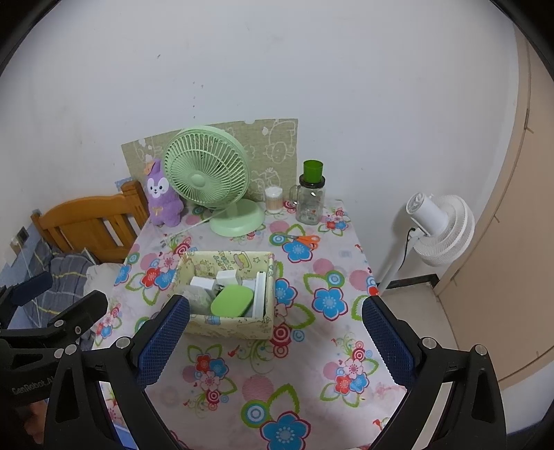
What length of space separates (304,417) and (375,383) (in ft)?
0.482

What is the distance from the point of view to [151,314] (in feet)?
1.385

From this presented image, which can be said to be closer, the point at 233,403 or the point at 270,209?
the point at 233,403

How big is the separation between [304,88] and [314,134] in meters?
0.150

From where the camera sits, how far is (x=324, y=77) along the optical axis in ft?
1.503

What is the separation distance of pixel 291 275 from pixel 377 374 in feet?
0.990

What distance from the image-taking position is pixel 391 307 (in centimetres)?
116.5

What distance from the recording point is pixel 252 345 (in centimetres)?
38.0

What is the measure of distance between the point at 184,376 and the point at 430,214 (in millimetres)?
825

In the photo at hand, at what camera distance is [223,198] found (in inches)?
19.08

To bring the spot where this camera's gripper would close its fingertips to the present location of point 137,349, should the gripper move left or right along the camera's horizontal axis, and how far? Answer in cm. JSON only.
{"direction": "left", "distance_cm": 5.4}

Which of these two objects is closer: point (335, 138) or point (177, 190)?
point (177, 190)

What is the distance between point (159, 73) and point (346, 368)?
861 millimetres

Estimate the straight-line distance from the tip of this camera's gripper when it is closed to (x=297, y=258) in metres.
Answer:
0.417

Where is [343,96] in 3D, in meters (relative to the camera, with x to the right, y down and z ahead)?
(0.196, -0.407, 0.497)

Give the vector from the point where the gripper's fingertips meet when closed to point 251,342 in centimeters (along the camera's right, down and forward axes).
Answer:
(-4.9, 17.3, 25.6)

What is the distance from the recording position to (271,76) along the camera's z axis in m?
0.458

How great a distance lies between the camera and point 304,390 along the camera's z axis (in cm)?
30.9

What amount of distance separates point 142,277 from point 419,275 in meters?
1.530

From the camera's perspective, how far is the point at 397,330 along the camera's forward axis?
7.2cm

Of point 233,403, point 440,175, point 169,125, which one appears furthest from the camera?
point 440,175

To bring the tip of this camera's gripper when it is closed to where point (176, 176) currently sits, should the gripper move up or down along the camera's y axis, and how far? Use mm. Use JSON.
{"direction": "up", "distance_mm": 176}

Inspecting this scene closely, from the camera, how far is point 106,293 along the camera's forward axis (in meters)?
0.513

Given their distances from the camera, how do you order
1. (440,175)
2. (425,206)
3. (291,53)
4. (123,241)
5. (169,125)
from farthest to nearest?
(123,241)
(440,175)
(425,206)
(169,125)
(291,53)

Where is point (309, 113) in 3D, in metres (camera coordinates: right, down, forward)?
(0.099, -0.359, 0.537)

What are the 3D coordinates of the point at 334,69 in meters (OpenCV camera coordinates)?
(0.163, -0.466, 0.438)

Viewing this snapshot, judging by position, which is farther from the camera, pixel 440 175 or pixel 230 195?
pixel 440 175
